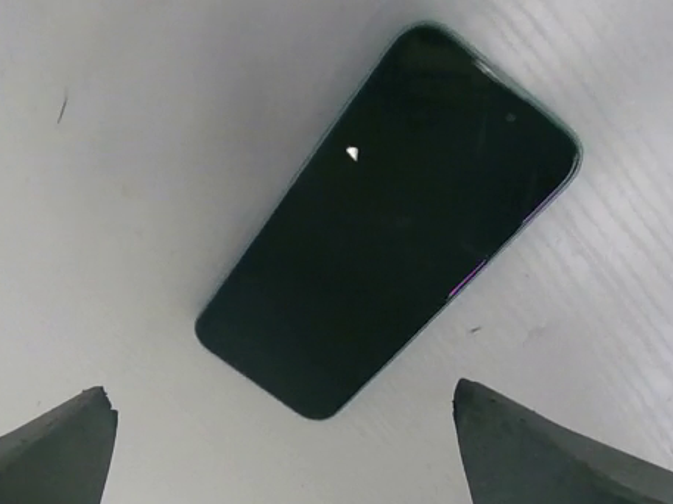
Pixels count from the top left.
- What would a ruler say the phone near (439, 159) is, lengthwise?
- around 14.5 cm
